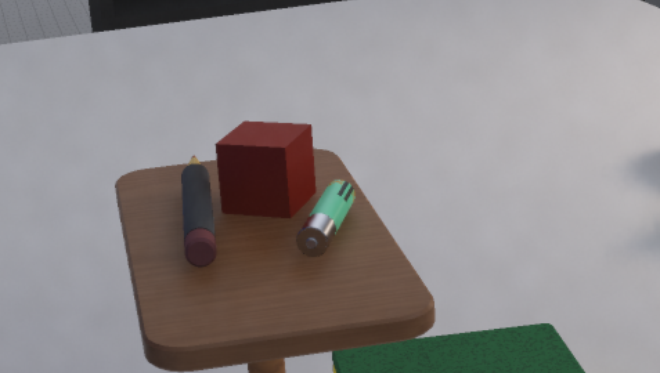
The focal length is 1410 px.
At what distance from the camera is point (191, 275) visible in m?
0.445

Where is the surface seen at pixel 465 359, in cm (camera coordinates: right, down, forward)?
(6.4, 8.1, 66.3)

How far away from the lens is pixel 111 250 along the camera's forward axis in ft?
2.984

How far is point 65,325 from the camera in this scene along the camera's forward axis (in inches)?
31.77

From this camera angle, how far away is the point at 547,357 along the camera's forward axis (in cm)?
66.1

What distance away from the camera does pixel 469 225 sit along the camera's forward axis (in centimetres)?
91.2

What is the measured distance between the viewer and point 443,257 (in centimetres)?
86.6

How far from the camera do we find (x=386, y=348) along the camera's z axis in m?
0.679

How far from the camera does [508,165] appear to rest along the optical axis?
1.016 metres

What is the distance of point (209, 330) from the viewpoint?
406 mm
